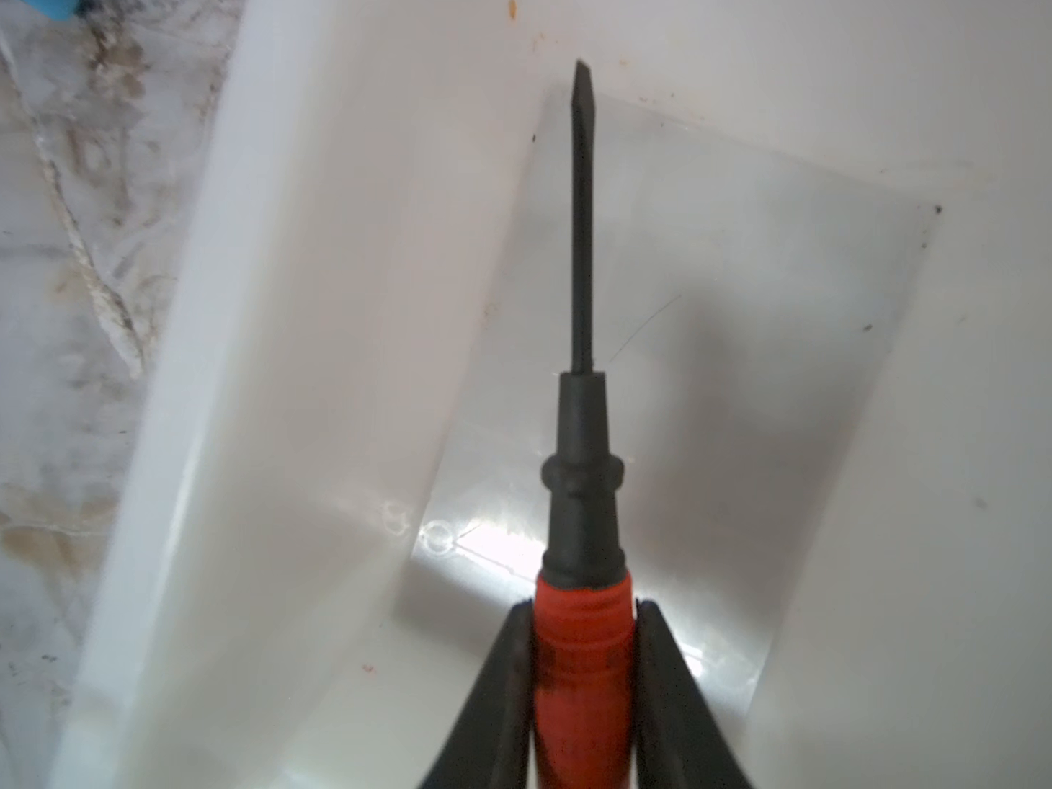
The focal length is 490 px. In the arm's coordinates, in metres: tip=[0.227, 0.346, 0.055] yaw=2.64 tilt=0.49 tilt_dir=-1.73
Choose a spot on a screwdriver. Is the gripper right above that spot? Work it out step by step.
Screwdriver: at (584, 601)
Where the gripper would land: (580, 627)
Error right in the picture: about 0.004 m
Error up in the picture: about 0.012 m
Picture right, in the arm's axes = (cos(yaw), sin(yaw)) = (cos(2.64), sin(2.64)) = (-0.877, 0.481)
Picture up, in the arm's axes = (-sin(yaw), cos(yaw)) = (-0.481, -0.877)
Move = error right * picture right + error up * picture up = 0.004 * (-0.877, 0.481) + 0.012 * (-0.481, -0.877) = (-0.009, -0.009) m
Goal = tip + move = (0.227, 0.346) + (-0.009, -0.009) = (0.218, 0.337) m
Length of the move = sqrt((-0.009)^2 + (-0.009)^2) = 0.013 m
Lined up (within 0.02 m)? 0.013 < 0.02, so yes
